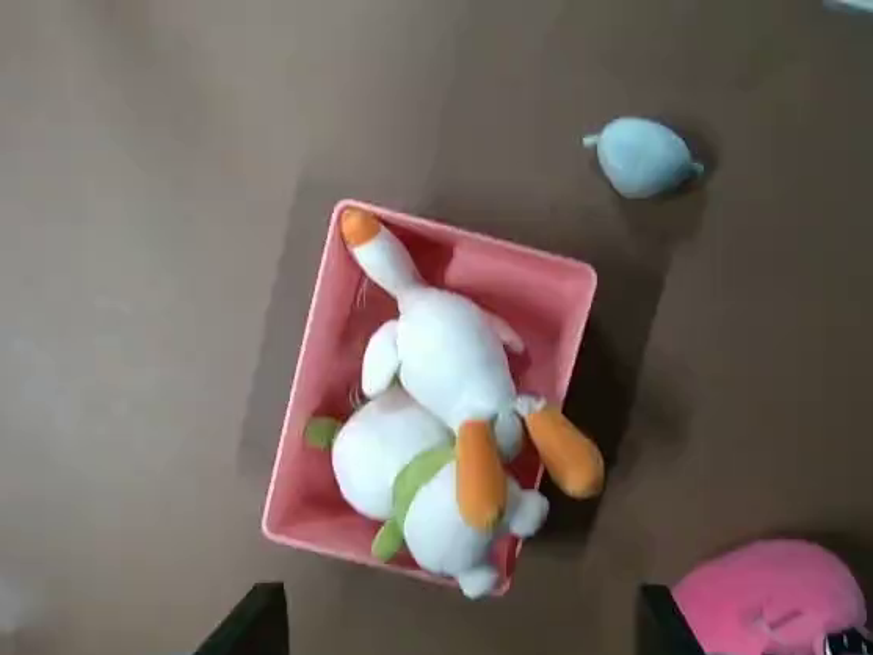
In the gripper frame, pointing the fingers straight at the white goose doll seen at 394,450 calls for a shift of 8.8 centimeters to the left and 5.6 centimeters down.
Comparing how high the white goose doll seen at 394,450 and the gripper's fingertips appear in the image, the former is higher.
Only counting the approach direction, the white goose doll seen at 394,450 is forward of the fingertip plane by 39.2 centimeters.
